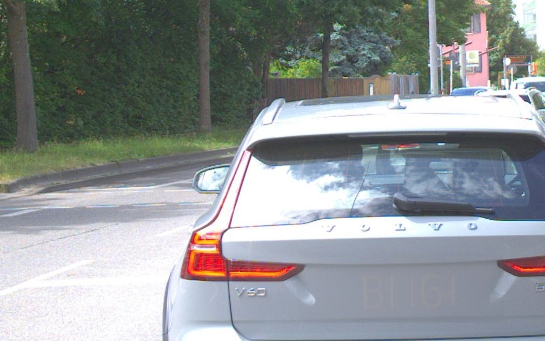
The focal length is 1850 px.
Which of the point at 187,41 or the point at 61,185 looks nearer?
the point at 61,185

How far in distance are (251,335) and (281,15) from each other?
52730mm

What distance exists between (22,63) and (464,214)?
133ft

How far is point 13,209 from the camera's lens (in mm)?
28071

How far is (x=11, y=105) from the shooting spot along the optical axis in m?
47.6

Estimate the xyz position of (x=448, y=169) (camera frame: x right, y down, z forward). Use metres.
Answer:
(0.77, 0.00, 8.13)

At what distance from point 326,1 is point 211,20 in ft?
16.2

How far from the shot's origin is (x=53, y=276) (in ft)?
54.1

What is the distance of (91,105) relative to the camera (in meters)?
51.2

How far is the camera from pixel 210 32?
188ft

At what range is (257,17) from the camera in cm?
5381

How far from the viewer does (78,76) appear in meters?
50.4

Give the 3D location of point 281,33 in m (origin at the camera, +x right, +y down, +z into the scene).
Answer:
(0.29, -4.50, 61.22)

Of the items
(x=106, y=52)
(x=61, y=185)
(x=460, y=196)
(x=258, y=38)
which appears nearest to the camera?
(x=460, y=196)

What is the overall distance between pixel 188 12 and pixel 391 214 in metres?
49.0

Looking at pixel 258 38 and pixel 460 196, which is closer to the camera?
pixel 460 196

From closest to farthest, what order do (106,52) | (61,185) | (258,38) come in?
(61,185) < (106,52) < (258,38)

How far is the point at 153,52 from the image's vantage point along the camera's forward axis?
177 ft

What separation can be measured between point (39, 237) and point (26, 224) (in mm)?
2504

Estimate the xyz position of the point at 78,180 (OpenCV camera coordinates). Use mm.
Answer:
(-3604, 178, 34671)

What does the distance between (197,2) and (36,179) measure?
76.5ft

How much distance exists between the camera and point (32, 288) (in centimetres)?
1569
